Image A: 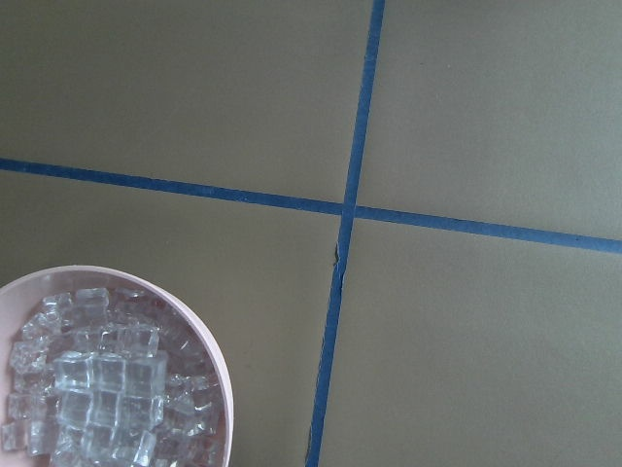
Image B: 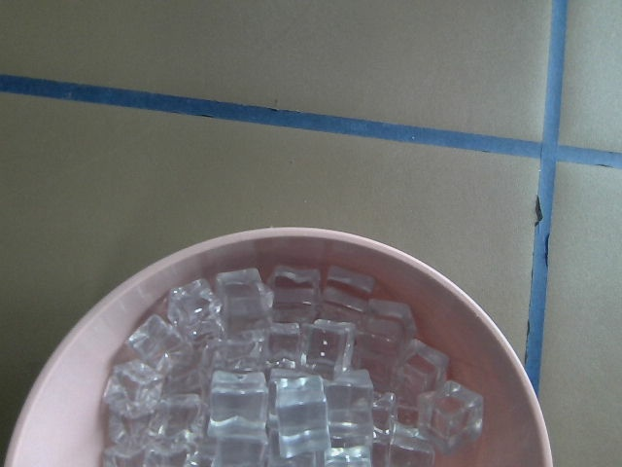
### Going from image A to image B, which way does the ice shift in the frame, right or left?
Right

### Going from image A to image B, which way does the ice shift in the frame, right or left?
Right

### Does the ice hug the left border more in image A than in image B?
Yes

